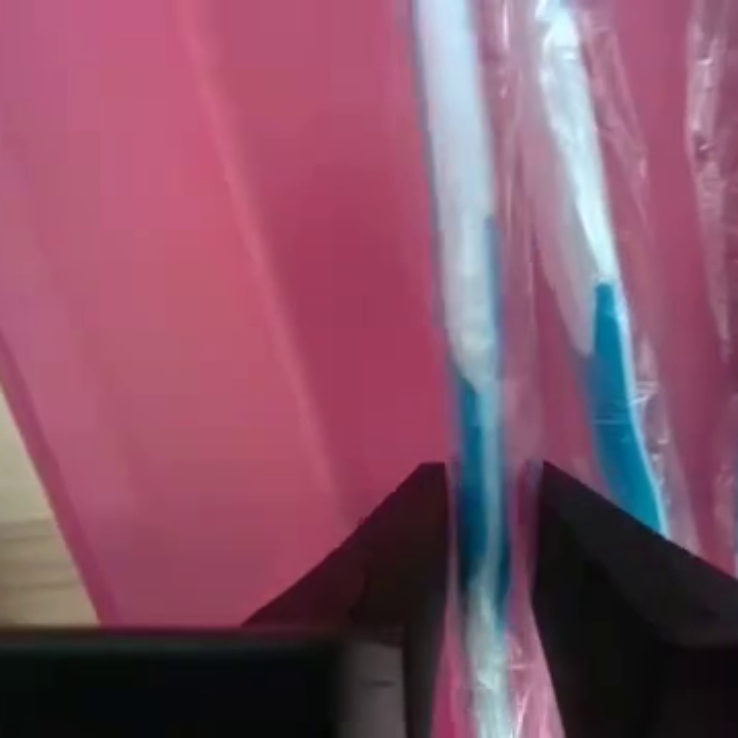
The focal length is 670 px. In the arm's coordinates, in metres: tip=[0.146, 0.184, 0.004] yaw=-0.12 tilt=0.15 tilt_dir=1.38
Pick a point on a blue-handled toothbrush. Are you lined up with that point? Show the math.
Blue-handled toothbrush: at (581, 259)
Where the gripper would land: (492, 485)
Error right in the image ≈ 0.016 m
Error up in the image ≈ 0.038 m
Image right, in the arm's axes = (cos(yaw), sin(yaw)) = (cos(-0.12), sin(-0.12)) = (0.993, -0.120)
Image up, in the arm's axes = (-sin(yaw), cos(yaw)) = (0.120, 0.993)
Move = error right × image right + error up × image up = 0.016 × (0.993, -0.120) + 0.038 × (0.120, 0.993) = (0.020, 0.036) m
Goal = tip + move = (0.146, 0.184) + (0.020, 0.036) = (0.166, 0.220) m
Distance to move = √(0.020² + 0.036²) = 0.041 m
Lined up (within 0.02 m)? 0.041 ≥ 0.02, so no
